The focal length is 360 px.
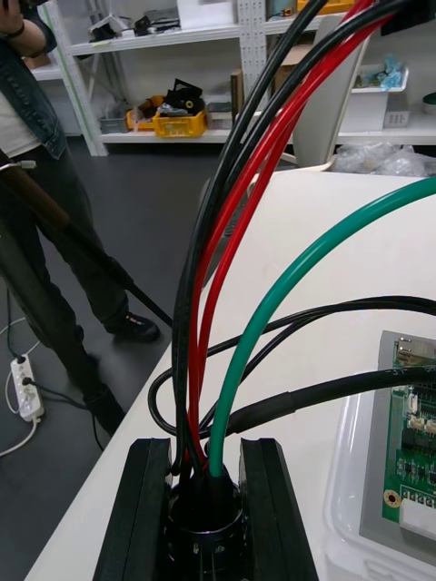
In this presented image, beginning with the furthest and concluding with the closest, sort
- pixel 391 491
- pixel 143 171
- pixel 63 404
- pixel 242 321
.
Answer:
pixel 143 171
pixel 63 404
pixel 242 321
pixel 391 491

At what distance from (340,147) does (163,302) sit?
5.406ft

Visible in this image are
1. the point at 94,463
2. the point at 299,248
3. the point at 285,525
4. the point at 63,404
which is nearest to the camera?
the point at 285,525

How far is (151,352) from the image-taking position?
135.2cm

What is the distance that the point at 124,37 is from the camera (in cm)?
250.6

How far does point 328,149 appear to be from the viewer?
0.955 meters

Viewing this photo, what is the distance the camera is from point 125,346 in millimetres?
1392

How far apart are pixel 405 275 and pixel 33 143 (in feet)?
2.876

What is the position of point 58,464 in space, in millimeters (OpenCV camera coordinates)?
(-483, 542, 1090)

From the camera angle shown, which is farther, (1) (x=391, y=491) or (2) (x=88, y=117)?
(2) (x=88, y=117)

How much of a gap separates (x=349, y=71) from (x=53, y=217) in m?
0.756

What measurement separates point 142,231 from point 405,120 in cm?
174.5

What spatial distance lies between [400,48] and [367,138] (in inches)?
21.76

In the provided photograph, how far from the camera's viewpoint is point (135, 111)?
9.592ft

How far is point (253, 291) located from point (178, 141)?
2.486m

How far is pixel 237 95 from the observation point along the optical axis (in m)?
2.294

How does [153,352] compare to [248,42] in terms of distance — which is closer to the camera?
[153,352]

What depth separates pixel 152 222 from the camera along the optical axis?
212.8 cm

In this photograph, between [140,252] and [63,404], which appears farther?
[140,252]

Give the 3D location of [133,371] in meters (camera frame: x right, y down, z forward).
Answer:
(-0.295, 0.301, 1.297)

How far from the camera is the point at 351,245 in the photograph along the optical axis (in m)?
0.630

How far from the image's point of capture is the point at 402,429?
24.2 cm

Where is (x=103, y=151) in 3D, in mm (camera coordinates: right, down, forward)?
(-972, -1203, 3083)
